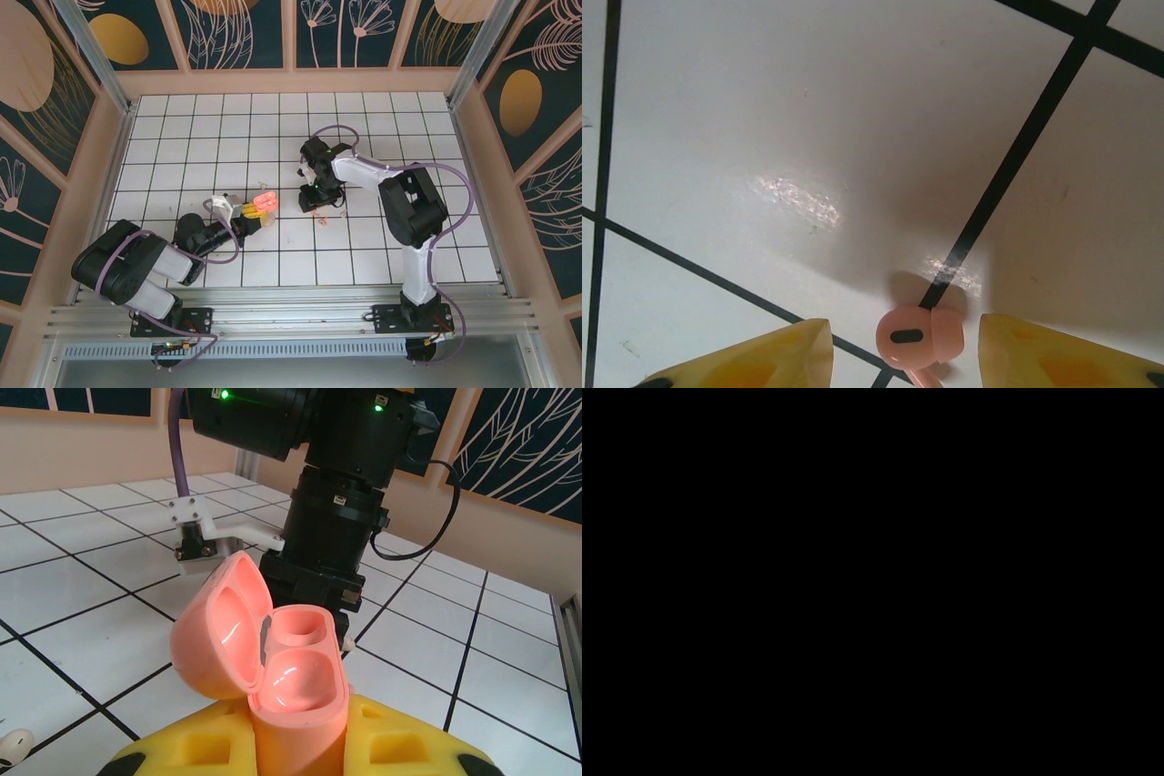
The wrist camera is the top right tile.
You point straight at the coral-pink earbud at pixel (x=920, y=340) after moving 0.4 centimetres to the right and 0.1 centimetres down.
